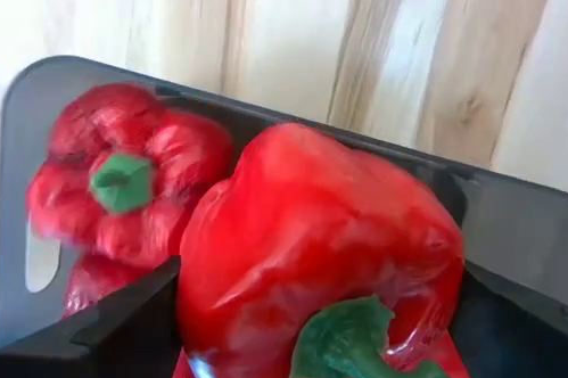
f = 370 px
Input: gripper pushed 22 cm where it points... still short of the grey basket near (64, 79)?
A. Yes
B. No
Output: B
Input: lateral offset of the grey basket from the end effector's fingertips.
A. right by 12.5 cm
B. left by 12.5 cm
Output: B
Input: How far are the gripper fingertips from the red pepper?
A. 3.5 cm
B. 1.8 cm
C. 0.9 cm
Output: A
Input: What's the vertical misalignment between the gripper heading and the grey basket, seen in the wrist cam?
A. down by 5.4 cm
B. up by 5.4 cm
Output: B
